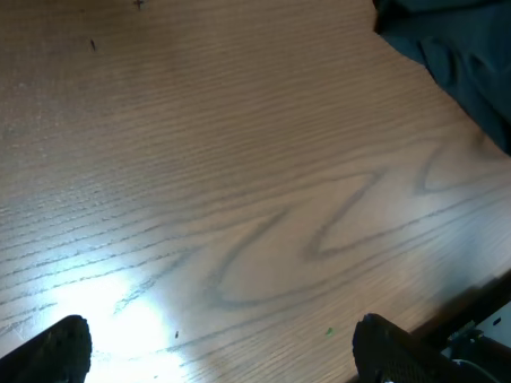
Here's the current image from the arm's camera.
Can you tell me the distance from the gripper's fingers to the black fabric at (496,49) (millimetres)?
372
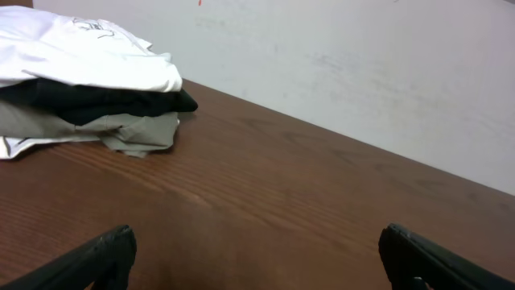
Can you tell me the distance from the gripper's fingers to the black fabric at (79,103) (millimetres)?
278
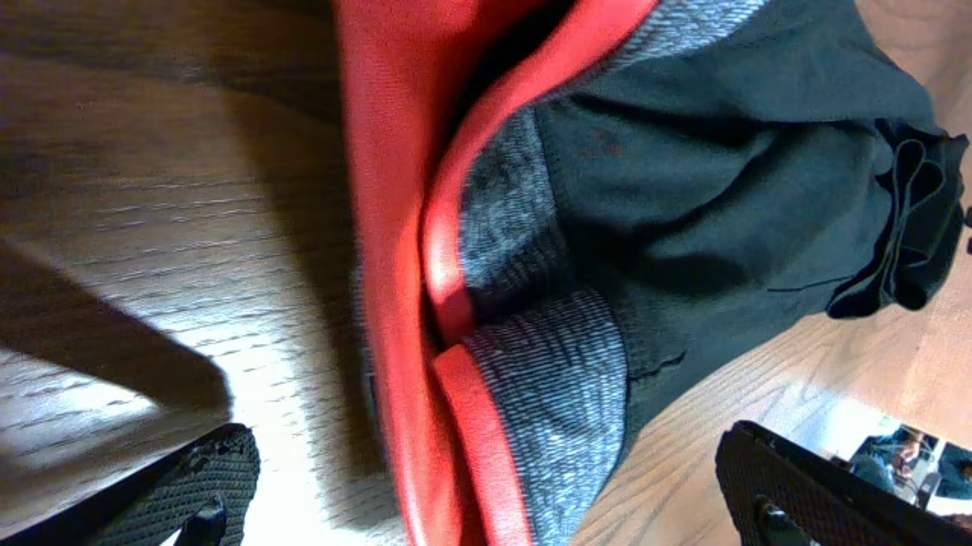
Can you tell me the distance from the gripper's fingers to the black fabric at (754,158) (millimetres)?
147
